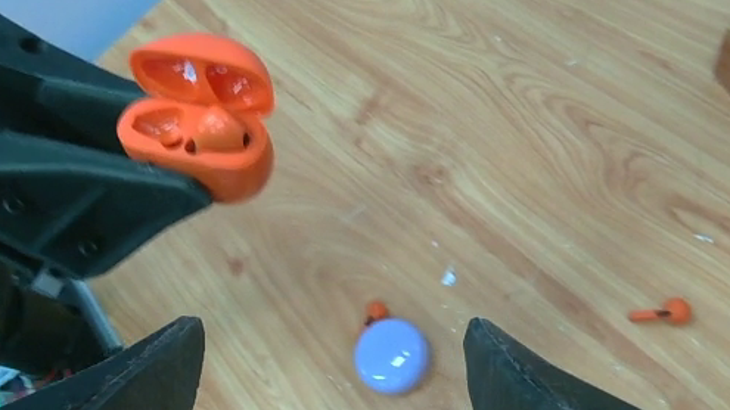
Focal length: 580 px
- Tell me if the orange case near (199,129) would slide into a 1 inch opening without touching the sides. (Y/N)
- N
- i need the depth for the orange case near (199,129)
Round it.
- approx. 17 centimetres
